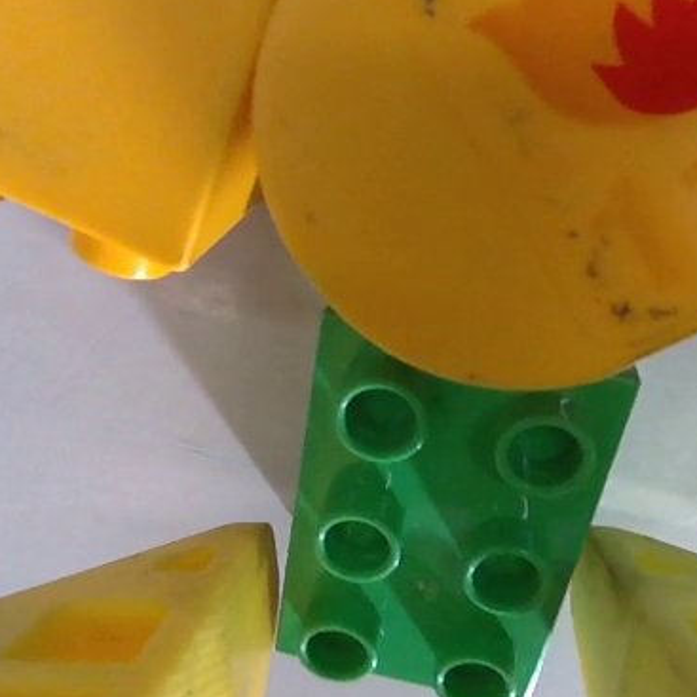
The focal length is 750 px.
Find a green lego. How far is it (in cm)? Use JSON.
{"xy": [451, 544], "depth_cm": 8.1}
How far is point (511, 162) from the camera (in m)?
0.052
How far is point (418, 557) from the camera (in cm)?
8.2
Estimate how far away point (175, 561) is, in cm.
8.0
